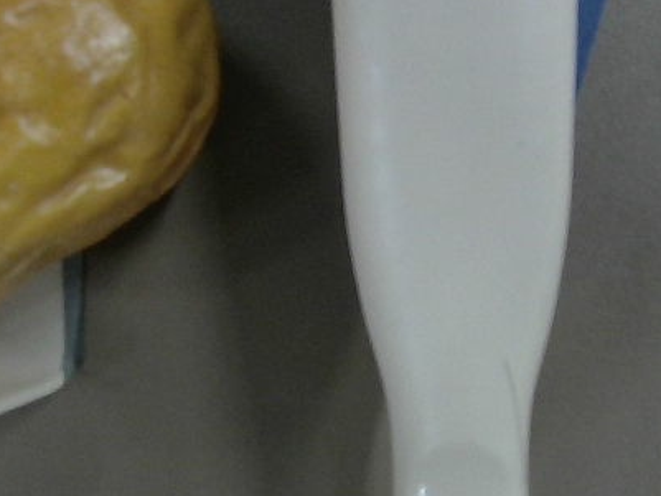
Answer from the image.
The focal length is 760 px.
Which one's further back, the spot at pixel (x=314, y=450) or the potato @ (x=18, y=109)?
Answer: the spot at pixel (x=314, y=450)
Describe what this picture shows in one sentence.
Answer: A long, smooth white object that narrows toward the bottom lies on a dark grey surface, with a shiny, wrinkled yellow-brown lump at the left and bits of other items at the edges.
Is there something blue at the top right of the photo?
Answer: Yes, a bit of something blue shows at the top right.
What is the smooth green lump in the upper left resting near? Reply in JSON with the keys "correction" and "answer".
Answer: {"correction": "The lump in the upper left is wrinkled and yellow-brown, not smooth and green.", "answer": "a white object with a blue-grey edge"}
